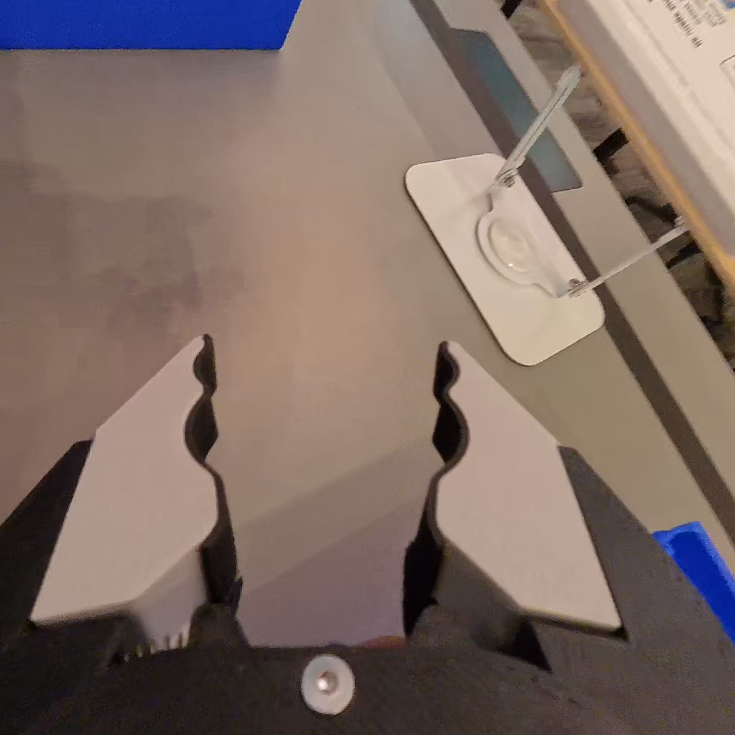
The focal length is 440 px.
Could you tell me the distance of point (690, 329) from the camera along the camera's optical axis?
580 millimetres

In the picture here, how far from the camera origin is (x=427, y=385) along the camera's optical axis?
35.9cm

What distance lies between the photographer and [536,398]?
411mm

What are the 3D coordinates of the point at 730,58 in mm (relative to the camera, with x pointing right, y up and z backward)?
(222, 190, -304)

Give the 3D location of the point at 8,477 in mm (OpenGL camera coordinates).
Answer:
(-187, -57, -207)

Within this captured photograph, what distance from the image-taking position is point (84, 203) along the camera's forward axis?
0.280 metres

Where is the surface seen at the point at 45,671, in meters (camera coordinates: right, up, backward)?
(-0.040, -0.038, -0.049)

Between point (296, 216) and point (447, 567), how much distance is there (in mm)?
338

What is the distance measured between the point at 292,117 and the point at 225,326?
227 mm

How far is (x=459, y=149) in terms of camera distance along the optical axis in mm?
501

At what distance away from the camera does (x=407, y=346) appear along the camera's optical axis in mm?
364

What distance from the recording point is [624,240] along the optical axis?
59.0cm

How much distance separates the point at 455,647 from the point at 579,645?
0.016 m

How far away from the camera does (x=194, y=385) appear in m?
0.102

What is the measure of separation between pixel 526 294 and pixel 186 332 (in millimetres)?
328

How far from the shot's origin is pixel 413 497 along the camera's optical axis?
1.033ft

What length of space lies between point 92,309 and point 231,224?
4.78 inches
